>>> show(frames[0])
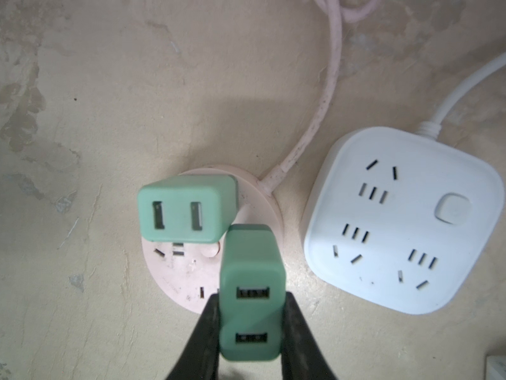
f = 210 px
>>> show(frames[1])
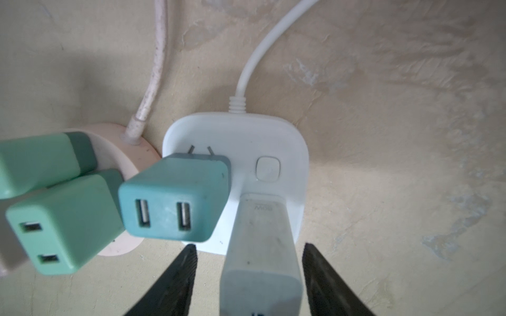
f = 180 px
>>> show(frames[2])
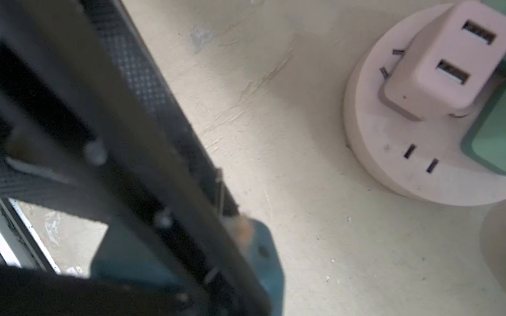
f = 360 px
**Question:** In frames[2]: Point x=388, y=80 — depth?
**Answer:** roughly 0.195 meters

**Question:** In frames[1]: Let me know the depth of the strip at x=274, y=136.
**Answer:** roughly 0.108 meters

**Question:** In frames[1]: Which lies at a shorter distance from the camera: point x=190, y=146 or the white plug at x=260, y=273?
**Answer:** the white plug at x=260, y=273

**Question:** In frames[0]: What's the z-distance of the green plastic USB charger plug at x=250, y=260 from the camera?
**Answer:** roughly 0.081 meters

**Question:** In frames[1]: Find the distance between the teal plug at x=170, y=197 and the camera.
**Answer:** roughly 0.073 meters

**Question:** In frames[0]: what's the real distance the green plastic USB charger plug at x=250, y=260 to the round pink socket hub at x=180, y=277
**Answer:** roughly 0.094 meters

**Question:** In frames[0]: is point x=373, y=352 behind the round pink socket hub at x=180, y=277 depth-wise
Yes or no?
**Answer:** yes

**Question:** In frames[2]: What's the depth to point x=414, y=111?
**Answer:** roughly 0.190 meters

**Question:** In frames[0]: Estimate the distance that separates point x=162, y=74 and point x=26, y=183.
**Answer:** roughly 0.158 meters

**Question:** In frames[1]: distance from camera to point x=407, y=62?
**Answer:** roughly 0.116 meters

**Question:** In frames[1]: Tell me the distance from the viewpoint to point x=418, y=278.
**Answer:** roughly 0.157 meters

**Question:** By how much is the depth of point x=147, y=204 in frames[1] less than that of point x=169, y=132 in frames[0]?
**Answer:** 0.089 meters

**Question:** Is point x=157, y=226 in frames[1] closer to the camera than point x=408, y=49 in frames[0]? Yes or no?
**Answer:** yes

